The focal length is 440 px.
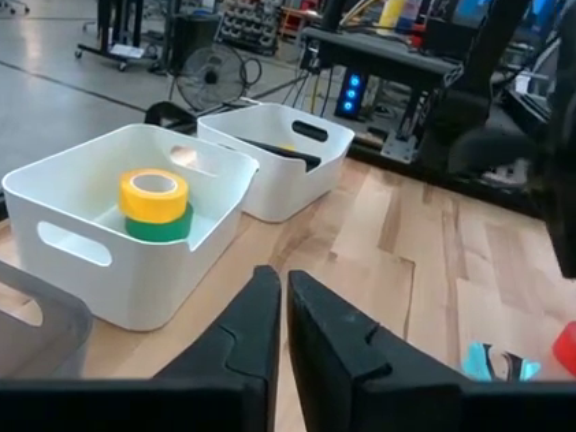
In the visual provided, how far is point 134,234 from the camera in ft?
1.289

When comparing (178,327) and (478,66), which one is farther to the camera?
(478,66)

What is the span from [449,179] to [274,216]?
1.205ft

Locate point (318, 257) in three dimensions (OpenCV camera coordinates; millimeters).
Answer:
(30, 43, 462)

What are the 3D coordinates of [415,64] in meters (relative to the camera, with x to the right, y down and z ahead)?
(0.292, -0.350, 1.052)

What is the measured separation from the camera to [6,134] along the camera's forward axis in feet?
6.639

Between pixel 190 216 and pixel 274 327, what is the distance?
363mm

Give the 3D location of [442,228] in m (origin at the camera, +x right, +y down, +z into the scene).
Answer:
(0.200, 0.017, 0.600)

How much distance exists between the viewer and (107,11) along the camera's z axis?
10.484ft

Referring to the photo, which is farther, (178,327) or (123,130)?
(123,130)

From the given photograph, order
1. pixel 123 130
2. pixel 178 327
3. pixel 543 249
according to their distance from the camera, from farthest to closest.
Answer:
pixel 543 249 → pixel 123 130 → pixel 178 327

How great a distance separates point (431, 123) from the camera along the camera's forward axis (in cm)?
71.4

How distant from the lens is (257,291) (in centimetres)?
9.1

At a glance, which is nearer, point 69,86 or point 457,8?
point 457,8

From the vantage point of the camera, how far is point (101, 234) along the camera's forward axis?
10.72 inches

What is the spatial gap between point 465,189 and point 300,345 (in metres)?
0.704

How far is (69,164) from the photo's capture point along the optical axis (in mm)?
351

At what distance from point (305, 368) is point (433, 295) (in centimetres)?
40.1

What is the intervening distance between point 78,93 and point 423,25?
219.6 cm

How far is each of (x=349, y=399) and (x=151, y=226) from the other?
341 mm

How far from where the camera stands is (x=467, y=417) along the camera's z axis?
1.50 inches

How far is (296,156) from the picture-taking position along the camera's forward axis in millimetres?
540

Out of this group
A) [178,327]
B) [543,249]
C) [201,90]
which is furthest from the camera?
[201,90]
